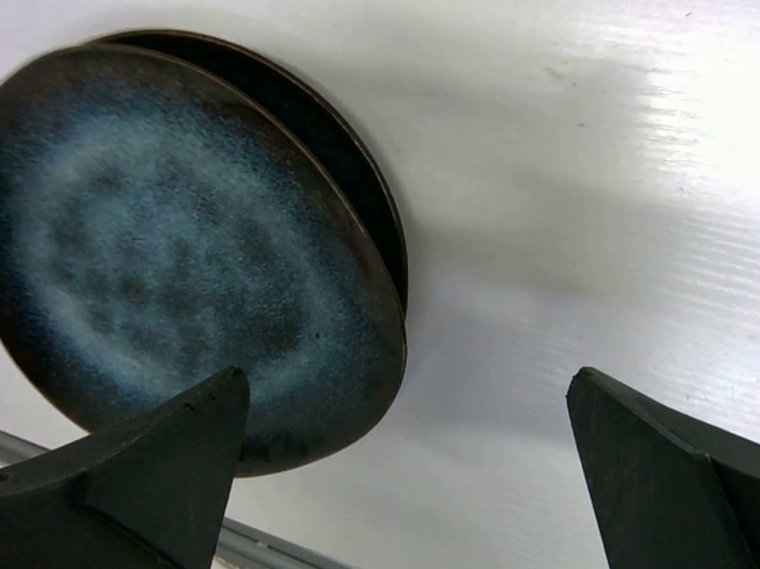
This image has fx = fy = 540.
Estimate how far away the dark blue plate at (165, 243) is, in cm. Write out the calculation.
Physical size ≈ 17.7 cm
Opposite edges: (28, 65), (308, 461)
Apparent size = √((308 - 28)² + (461 - 65)²) = 485 px
Depth = focal length · physical size / apparent size = 540 · 17.7 / 485 = 19.7 cm
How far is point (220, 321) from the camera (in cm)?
21.1
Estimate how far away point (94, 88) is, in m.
0.189
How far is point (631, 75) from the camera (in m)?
0.161
